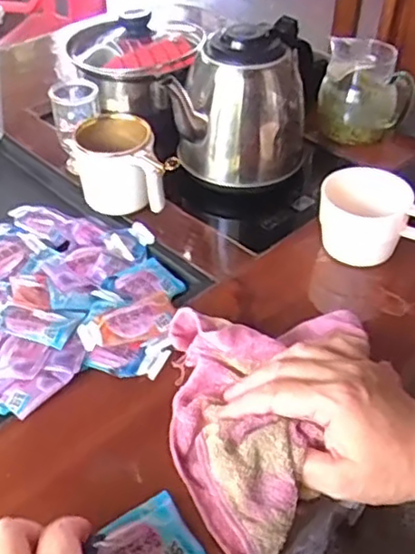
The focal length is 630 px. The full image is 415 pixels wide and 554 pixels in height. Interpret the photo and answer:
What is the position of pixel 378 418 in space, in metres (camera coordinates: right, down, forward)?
(0.104, 0.086, 0.385)

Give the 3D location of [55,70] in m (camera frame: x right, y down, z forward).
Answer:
(-0.196, -0.267, 0.820)

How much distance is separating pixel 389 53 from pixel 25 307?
0.51 m

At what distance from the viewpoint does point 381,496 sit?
0.38 meters

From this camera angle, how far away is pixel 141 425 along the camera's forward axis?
44.0cm

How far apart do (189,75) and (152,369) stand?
36.0cm

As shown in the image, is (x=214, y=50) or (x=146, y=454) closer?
(x=146, y=454)

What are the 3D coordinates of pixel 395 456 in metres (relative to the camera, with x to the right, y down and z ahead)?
(0.112, 0.107, 0.377)

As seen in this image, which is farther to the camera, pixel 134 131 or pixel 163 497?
pixel 134 131

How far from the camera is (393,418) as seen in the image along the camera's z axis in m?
0.39

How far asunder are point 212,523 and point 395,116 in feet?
1.96

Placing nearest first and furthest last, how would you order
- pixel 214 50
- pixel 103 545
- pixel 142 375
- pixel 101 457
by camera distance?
pixel 103 545
pixel 101 457
pixel 142 375
pixel 214 50

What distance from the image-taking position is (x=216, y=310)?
0.54 meters

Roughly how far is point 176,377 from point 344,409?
0.466 feet

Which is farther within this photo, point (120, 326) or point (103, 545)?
point (120, 326)

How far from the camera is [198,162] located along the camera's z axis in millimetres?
669

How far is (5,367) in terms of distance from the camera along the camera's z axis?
463 millimetres

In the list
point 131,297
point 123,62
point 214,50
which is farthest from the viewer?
point 123,62

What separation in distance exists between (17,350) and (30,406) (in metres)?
0.05

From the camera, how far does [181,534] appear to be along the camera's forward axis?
38.1cm

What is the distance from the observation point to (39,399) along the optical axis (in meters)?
0.45

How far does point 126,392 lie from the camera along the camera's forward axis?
1.522 ft

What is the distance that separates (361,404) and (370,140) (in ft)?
1.44
